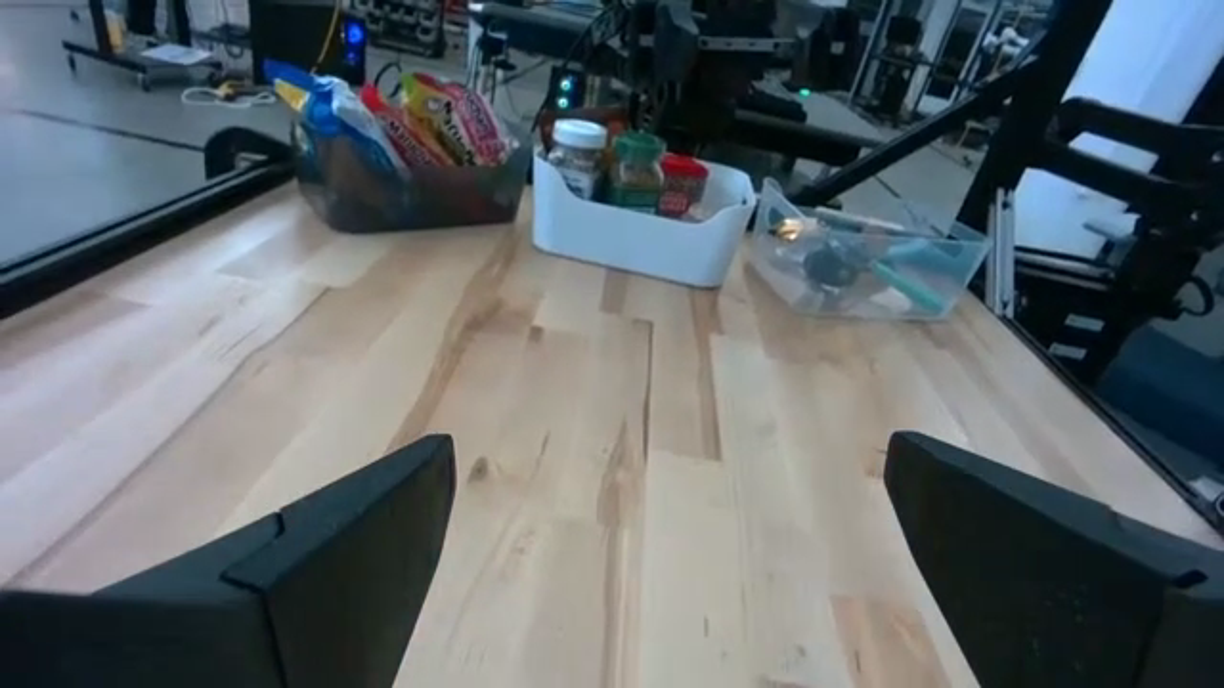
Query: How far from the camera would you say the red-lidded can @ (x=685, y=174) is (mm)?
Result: about 577 millimeters
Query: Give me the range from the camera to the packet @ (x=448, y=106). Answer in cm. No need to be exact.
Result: about 54 centimeters
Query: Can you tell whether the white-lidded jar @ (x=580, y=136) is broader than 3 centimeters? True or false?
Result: true
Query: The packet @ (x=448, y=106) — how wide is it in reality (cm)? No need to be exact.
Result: about 5 centimeters
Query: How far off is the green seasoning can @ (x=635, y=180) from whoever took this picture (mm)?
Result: about 524 millimeters
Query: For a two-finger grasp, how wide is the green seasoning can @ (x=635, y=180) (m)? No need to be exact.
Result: about 0.05 meters
